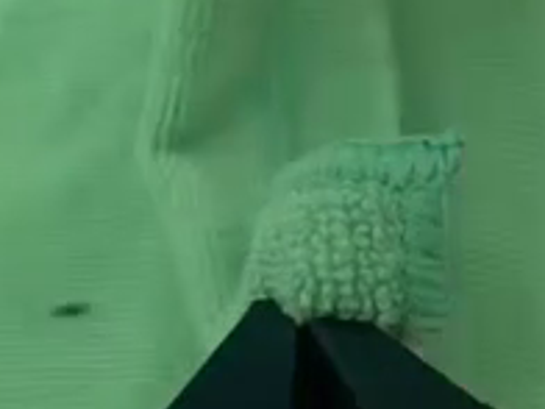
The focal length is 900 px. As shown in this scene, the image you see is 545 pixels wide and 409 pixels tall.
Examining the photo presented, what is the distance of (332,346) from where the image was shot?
91 millimetres

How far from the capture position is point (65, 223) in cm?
22.7

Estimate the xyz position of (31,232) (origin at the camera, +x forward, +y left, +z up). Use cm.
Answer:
(22.9, 6.2, -0.7)

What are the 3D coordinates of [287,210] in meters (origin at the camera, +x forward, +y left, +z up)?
(0.114, -0.002, -0.001)

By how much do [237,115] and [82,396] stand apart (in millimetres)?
77

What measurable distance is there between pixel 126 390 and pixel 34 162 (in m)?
0.07

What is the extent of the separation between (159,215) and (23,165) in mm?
45

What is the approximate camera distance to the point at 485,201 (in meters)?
0.20

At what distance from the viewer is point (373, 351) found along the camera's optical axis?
89 mm

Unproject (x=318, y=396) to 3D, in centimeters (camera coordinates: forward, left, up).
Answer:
(9.0, -0.4, -1.9)

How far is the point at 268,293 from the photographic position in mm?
107

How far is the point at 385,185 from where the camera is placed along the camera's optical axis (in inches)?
4.53

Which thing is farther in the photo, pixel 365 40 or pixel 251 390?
pixel 365 40

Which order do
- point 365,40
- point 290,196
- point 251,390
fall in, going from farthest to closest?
point 365,40
point 290,196
point 251,390

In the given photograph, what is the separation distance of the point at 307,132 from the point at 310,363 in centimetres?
10.3

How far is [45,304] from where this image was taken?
22.0 centimetres

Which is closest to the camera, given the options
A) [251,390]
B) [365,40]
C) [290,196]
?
[251,390]

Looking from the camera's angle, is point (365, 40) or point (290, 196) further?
point (365, 40)

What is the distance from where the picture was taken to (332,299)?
10.2 cm

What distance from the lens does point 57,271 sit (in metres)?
0.22

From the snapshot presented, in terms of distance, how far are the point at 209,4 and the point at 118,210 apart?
71 millimetres

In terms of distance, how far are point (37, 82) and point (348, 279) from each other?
165 millimetres
